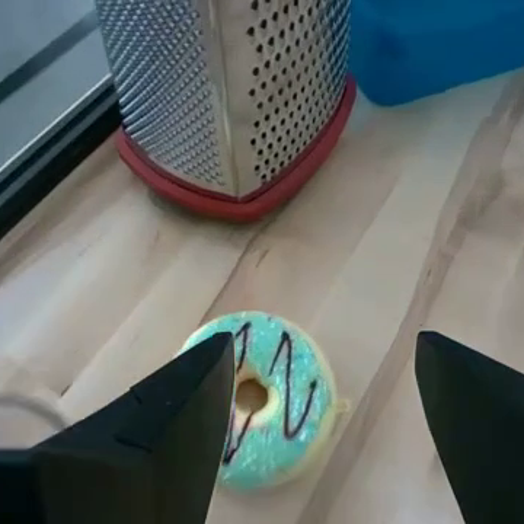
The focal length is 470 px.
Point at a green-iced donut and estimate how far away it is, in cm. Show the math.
Pixel: (264, 396)
Endpoints: (243, 311), (290, 478)
Apparent span = sqrt((290 - 243)**2 + (478 - 311)**2) = 173 px
True span ~ 7.9 cm
Depth = focal length * true span / apparent span = 470 * 7.9 / 173 = 21.5 cm
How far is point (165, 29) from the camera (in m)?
0.192
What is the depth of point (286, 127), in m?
0.248
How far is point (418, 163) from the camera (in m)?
0.318
